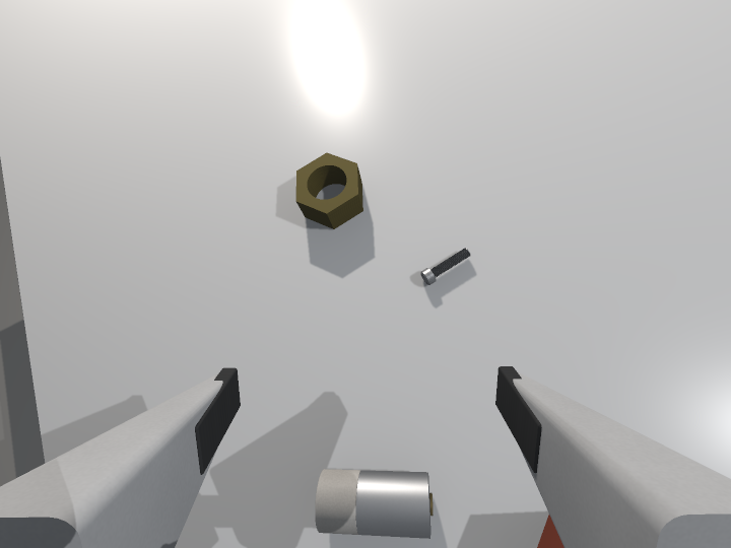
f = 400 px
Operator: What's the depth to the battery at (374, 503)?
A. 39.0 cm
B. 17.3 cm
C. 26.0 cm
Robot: B. 17.3 cm
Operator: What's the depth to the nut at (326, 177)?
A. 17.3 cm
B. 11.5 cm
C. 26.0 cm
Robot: C. 26.0 cm
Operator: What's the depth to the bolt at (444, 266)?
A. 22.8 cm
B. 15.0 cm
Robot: A. 22.8 cm
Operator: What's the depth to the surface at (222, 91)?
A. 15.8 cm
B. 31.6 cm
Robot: B. 31.6 cm
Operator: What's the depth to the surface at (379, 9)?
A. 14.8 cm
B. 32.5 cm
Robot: B. 32.5 cm
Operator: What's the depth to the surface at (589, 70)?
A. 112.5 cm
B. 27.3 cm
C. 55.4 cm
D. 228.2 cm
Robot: B. 27.3 cm
